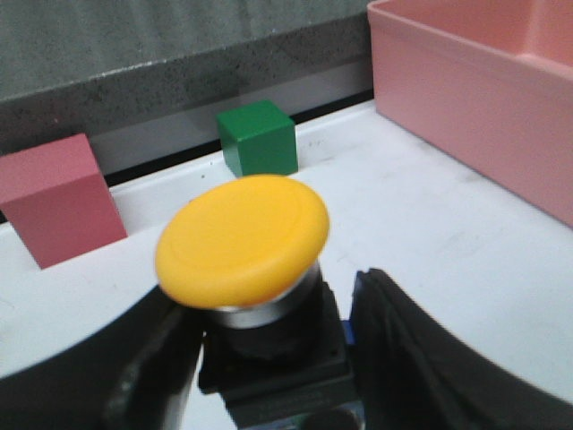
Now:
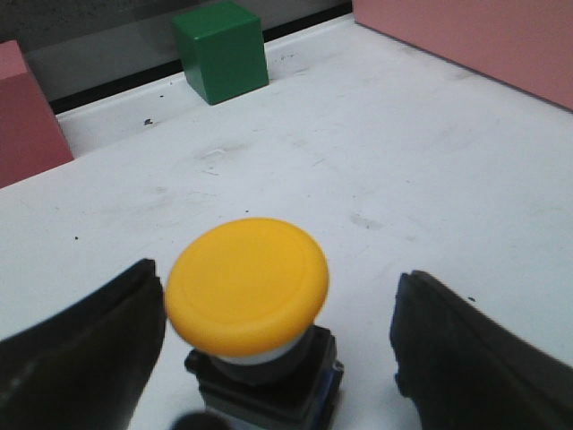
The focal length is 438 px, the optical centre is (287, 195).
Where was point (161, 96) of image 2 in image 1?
[203, 176]
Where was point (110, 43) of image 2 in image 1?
[162, 129]
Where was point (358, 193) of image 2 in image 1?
hidden
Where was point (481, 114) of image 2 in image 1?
[487, 221]
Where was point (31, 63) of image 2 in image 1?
[93, 147]
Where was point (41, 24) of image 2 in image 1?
[106, 116]
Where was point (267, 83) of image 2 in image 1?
[296, 170]
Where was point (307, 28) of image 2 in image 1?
[333, 111]
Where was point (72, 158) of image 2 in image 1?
[126, 235]
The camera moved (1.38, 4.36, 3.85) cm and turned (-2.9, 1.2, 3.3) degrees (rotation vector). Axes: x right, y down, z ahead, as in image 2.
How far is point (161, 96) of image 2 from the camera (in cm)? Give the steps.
In image 1: (203, 176)
Lens distortion: small
Without the rotation = (203, 176) rotated by (2.9, -1.2, -3.3) degrees = (192, 159)
Parallax in y = 159 - 96 = 63 px
Pixels from centre = 159 - 195 = -36 px
Depth = (focal length * move down - pixels from centre * move ahead) / parallax = (438 * 4.36 - (-36) * 3.85) / 63 = (1909.68 - (-138.6)) / 63 = 2048.28 / 63 = 32.5 cm
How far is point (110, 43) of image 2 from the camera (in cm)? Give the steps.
In image 1: (162, 129)
Lens distortion: small
Without the rotation = (162, 129) rotated by (2.9, -1.2, -3.3) degrees = (147, 113)
Parallax in y = 113 - 43 = 70 px
Pixels from centre = 113 - 195 = -82 px
Depth = (focal length * move down - pixels from centre * move ahead) / parallax = (438 * 4.36 - (-82) * 3.85) / 70 = (1909.68 - (-315.7)) / 70 = 2225.38 / 70 = 31.8 cm
